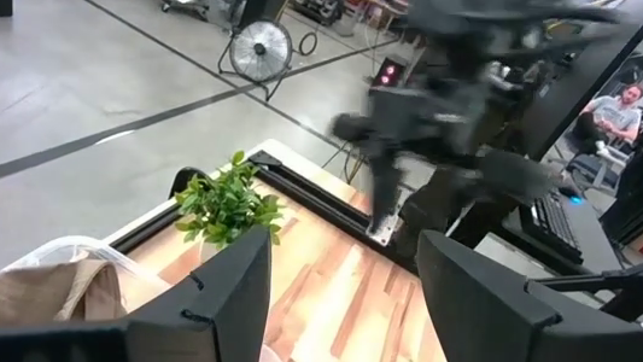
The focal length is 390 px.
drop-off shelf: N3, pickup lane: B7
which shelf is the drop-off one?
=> the drop-off shelf is N3.
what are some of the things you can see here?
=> plant, fan, keyboard, robot arm, bin, seated person
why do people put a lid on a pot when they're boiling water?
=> it keeps the heat in so the water boils faster.
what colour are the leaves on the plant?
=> green
What distance separates the point located at [46, 301] from the table located at [342, 288]?
=> 0.450 m
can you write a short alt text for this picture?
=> a tilted view of a workshop with a robot arm over a wooden tabletop.
